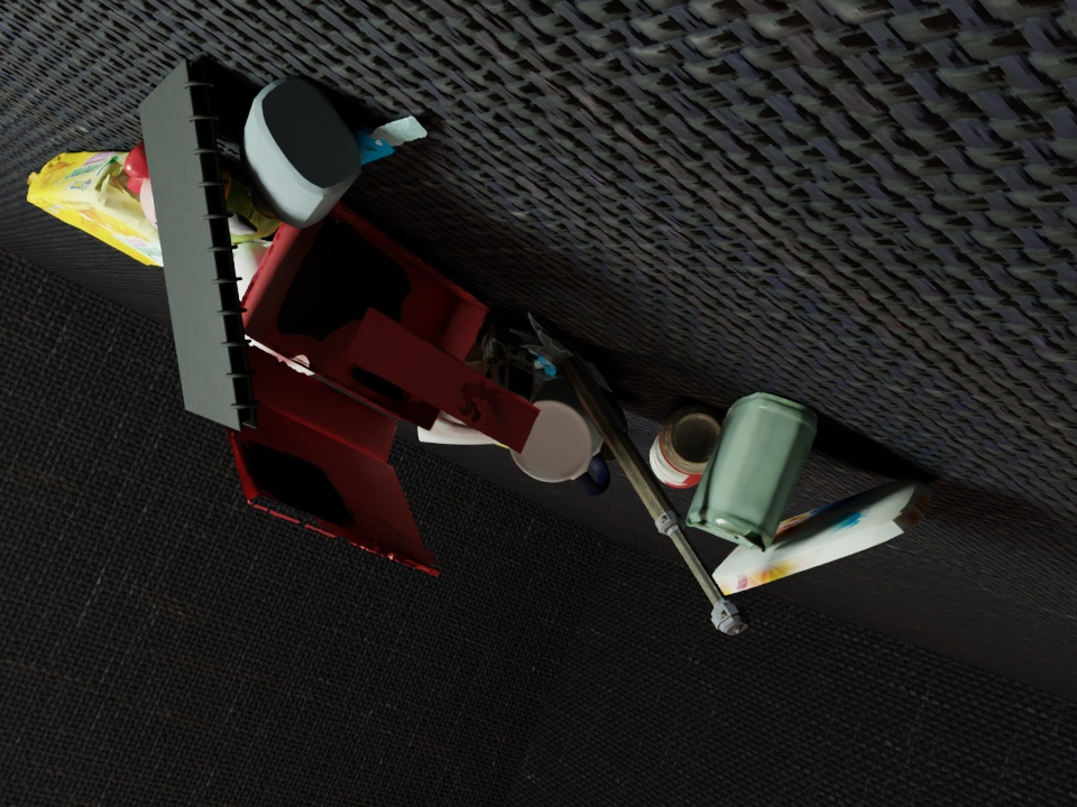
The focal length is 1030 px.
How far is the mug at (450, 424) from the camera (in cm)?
97.8
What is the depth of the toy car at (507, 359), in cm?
94.0
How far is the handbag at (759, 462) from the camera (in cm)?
86.7
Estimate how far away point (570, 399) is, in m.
1.056
